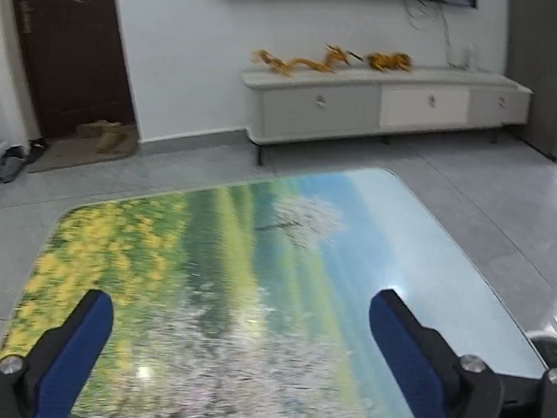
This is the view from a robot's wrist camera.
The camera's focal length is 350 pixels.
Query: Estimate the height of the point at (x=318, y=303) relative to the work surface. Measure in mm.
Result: roughly 0 millimetres
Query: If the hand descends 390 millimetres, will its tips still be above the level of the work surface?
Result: no
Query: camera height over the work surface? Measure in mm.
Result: roughly 283 millimetres
